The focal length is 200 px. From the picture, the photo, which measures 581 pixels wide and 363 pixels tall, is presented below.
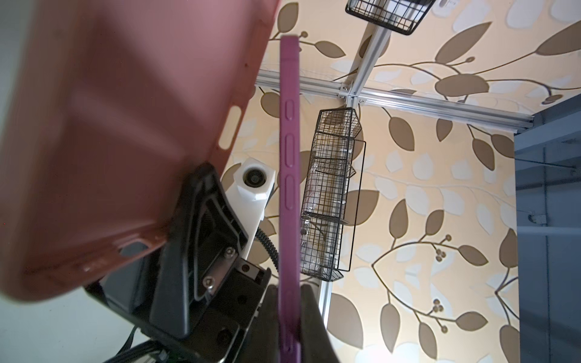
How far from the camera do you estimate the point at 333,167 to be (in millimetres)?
584

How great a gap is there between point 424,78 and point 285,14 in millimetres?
399

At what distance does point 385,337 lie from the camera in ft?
1.752

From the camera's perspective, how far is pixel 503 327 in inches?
21.11

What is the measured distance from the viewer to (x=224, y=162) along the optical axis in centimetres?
11.7

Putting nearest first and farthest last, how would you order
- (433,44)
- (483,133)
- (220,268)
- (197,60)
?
(197,60), (220,268), (433,44), (483,133)

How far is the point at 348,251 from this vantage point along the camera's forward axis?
0.568 meters

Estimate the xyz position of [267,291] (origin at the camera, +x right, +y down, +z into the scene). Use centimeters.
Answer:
(-1.0, 4.4, 8.7)

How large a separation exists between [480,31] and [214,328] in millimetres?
636

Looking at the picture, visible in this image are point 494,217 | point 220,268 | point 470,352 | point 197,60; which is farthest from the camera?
point 494,217

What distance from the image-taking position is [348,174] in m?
0.580

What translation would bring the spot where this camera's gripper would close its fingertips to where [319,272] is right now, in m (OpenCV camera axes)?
(0.060, 0.126, 0.321)

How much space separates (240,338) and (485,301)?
0.735m

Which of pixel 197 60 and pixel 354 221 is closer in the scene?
pixel 197 60

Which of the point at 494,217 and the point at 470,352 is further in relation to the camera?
the point at 494,217

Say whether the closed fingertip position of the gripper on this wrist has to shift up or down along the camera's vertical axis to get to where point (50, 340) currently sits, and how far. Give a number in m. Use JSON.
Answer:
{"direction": "down", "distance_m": 0.145}

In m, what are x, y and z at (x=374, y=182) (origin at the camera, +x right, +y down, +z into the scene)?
(0.253, 0.005, 0.607)

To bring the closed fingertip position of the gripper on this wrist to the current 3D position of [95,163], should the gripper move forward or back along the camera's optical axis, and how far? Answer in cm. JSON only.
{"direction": "back", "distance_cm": 4.3}

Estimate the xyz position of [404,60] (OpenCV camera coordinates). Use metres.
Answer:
(0.290, -0.284, 0.511)

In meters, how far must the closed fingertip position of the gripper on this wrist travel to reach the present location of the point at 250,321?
0.055

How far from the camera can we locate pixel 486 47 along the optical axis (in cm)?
43.9

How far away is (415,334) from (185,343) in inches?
25.46

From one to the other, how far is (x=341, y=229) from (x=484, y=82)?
515 millimetres

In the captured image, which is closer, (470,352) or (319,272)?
(319,272)

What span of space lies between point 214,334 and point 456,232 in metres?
0.700

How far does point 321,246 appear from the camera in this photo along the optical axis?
21.33 inches

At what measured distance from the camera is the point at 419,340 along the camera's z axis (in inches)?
20.94
